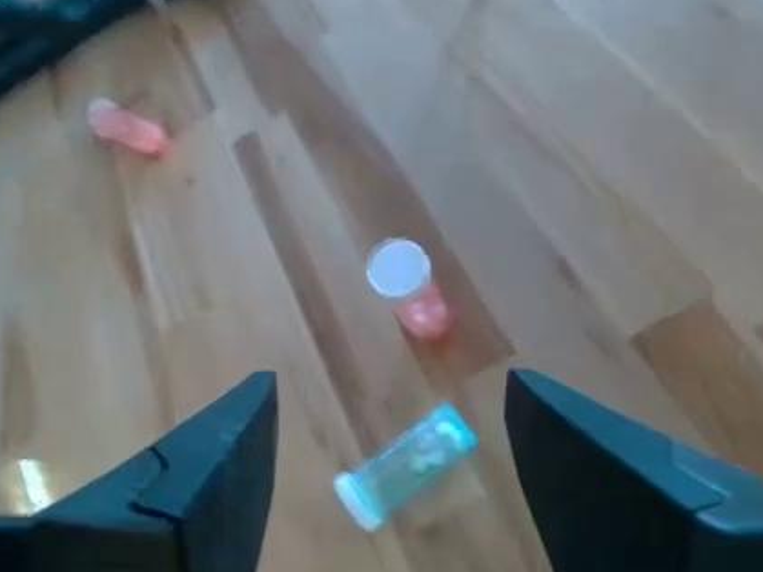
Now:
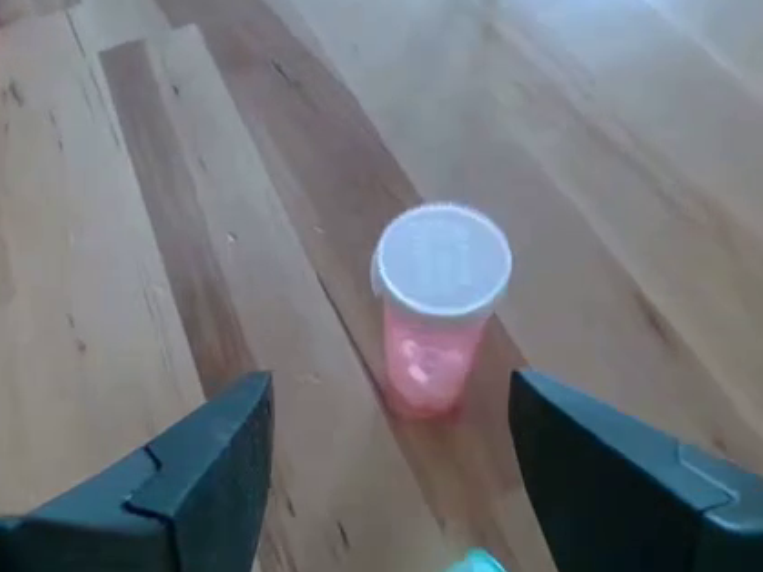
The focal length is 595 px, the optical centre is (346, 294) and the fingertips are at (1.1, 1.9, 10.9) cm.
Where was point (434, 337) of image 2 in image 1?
[426, 299]
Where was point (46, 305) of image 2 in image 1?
[230, 307]
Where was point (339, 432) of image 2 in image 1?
[384, 355]
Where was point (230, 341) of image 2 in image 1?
[327, 317]
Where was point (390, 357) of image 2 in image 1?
[405, 313]
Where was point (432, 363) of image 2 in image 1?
[429, 312]
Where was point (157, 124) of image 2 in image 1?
[270, 186]
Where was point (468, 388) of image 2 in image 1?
[454, 323]
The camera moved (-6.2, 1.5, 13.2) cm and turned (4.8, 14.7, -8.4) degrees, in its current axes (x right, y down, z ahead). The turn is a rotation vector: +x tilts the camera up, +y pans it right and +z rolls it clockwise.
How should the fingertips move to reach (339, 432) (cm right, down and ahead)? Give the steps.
In image 1: (384, 355)
Lens distortion: small
Corrected for the turn = (384, 355) rotated by (-4.8, -14.7, 8.4) degrees = (216, 401)
Disparity in x = 216 − 339 = -123 px
Pixels from centre = 216 − 346 = -130 px
Depth = (focal length × move right − pixels from centre × move ahead) / disparity = (595 × (-6.2) − (-130) × 13.2) / (-123) = (-3689 − (-1716)) / (-123) = -1973 / (-123) = 16.0 cm
Right of the camera = (x − centre x) × depth / focal length = (339 − 346) × 16.0 / 595 = -0.2 cm
Down from the camera = (y − centre y) × depth / focal length = (432 − 294) × 16.0 / 595 = 3.7 cm
Offset = (right, down, depth) − fingertips = (-0.2, 3.7, 16.0) − (1.1, 1.9, 10.9) = (-1.3, 1.8, 5.1) cm
Between the fingers? no
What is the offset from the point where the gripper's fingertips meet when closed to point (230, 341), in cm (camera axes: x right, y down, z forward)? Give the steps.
In image 1: (327, 317)
Lens distortion: small
Corrected for the turn = (327, 317) rotated by (-4.8, -14.7, 8.4) degrees = (162, 355)
Disparity in x = 162 − 230 = -68 px
Pixels from centre = 162 − 346 = -184 px
Depth = (focal length × move right − pixels from centre × move ahead) / disparity = (595 × (-6.2) − (-184) × 13.2) / (-68) = (-3689 − (-2428.8)) / (-68) = -1260.2 / (-68) = 18.5 cm
Right of the camera = (x − centre x) × depth / focal length = (230 − 346) × 18.5 / 595 = -3.6 cm
Down from the camera = (y − centre y) × depth / focal length = (341 − 294) × 18.5 / 595 = 1.5 cm
Offset = (right, down, depth) − fingertips = (-3.6, 1.5, 18.5) − (1.1, 1.9, 10.9) = (-4.7, -0.4, 7.6) cm
Between the fingers? no
